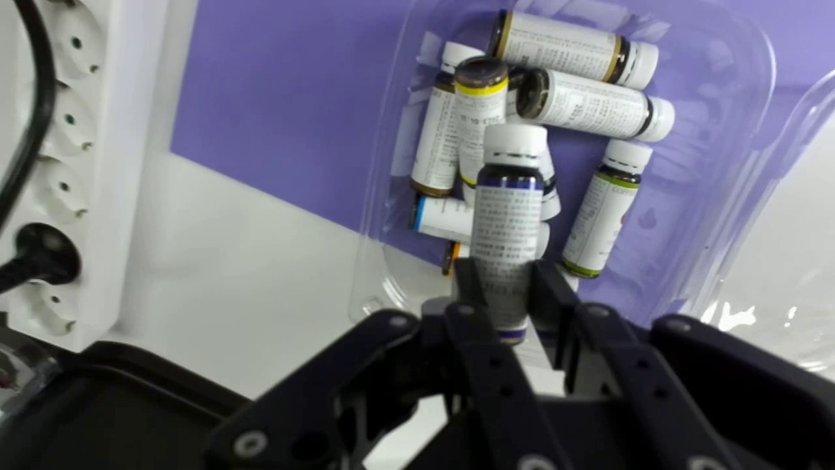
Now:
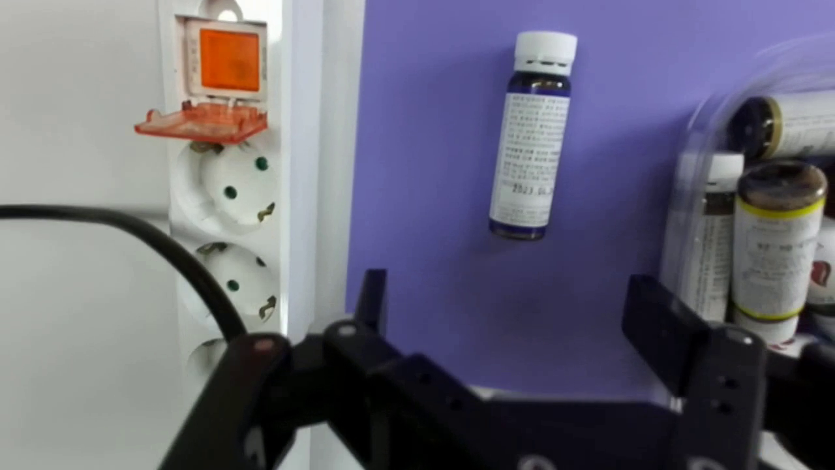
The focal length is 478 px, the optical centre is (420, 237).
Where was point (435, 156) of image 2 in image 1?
out of view
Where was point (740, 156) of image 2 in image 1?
[477, 51]
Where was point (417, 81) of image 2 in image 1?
out of view
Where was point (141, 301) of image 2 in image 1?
[2, 44]
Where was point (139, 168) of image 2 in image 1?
out of view
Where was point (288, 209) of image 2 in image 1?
out of view
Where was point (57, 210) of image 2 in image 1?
out of view
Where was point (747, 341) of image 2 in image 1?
on the gripper
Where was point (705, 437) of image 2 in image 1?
on the gripper
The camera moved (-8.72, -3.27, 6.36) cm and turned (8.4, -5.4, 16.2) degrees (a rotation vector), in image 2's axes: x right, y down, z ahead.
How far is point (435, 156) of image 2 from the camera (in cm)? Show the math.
Same point in image 1: out of view, so can't triangulate
Depth ≈ 20.7 cm
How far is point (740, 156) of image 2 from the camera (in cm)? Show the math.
Same point in image 1: (477, 51)
Lens distortion: small
With the camera's turn undone = (477, 51) rotated by (-8.4, 5.4, -16.2) degrees = (476, 111)
Disparity in x = 476 − 740 = -264 px
Pixels from centre = 476 − 420 = 56 px
Depth = (focal length × move right − pixels from centre × move ahead) ÷ disparity = (478 × (-8.72) − 56 × 6.36) ÷ (-264) = (-4168.16 − 356.16) ÷ (-264) = -4524.32 ÷ (-264) = 17.1 cm
